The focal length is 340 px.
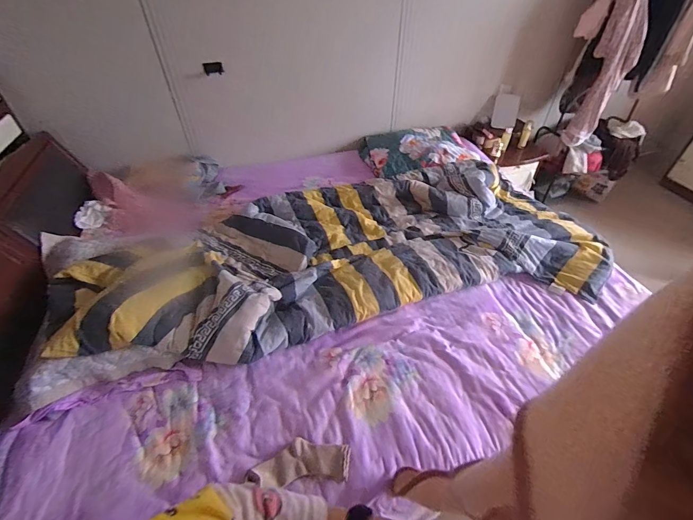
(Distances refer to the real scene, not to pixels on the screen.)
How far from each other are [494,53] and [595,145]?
2.824 feet

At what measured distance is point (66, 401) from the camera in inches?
37.18

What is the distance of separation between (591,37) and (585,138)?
1.722ft

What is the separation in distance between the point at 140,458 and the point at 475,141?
2.240 m

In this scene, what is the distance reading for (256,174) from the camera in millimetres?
1796

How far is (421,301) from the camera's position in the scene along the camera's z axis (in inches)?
48.96

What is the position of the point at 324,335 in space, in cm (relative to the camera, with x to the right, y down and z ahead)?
(-7.4, 25.5, 114.9)

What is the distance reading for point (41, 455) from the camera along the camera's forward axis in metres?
0.844

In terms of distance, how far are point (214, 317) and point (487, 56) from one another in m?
2.138

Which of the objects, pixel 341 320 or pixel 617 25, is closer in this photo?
pixel 341 320

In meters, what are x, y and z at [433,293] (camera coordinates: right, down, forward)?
(0.313, 0.122, 1.221)

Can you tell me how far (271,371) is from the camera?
1.039 meters

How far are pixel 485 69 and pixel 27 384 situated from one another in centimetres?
258.2

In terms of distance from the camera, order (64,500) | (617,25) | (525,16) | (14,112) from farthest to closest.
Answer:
(525,16) > (617,25) > (14,112) > (64,500)

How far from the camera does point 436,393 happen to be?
1.005 meters

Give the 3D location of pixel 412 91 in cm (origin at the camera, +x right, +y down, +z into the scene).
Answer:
(39.9, -102.4, 206.0)

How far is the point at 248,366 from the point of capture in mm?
1042

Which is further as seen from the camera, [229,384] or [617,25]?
[617,25]

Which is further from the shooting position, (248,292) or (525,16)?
(525,16)

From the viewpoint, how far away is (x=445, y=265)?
50.04 inches

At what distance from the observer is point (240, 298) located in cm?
105.3

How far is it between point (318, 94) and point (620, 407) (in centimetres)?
239.1

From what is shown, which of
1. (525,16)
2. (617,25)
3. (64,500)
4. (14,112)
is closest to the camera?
(64,500)
